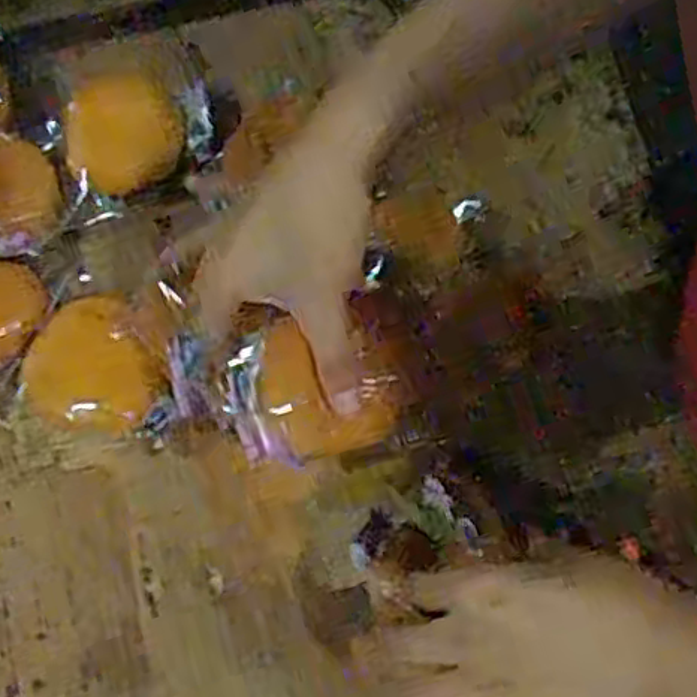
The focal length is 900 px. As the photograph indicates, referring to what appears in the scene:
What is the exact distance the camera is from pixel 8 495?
536 mm

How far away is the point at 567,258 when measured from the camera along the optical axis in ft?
1.503

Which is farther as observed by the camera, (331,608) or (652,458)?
(331,608)

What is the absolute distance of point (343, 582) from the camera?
54.2 cm

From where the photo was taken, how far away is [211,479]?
1.826 feet

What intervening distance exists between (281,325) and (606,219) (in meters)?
0.167

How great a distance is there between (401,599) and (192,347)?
0.172m

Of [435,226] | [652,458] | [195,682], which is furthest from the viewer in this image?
[195,682]

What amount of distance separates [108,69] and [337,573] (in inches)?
14.39

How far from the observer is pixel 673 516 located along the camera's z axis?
0.413 m

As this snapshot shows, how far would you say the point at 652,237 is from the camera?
451 millimetres

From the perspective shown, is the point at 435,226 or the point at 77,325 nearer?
the point at 435,226

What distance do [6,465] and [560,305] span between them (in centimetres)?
34.0

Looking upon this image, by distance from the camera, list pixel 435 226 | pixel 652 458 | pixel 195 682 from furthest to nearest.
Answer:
pixel 195 682
pixel 435 226
pixel 652 458

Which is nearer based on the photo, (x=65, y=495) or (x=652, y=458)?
(x=652, y=458)

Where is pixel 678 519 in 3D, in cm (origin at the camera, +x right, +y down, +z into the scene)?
(14.4, 7.6, 41.2)

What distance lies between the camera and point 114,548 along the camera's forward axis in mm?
540

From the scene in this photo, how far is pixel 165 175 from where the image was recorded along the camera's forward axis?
0.590 metres

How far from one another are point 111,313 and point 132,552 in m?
0.152

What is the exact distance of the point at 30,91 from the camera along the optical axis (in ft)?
1.894

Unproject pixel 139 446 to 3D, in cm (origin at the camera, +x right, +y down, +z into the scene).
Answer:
(-13.2, 6.2, 55.5)

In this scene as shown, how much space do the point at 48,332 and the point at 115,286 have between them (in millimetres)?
52

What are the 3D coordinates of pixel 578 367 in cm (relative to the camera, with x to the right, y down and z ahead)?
(11.0, 0.9, 44.9)
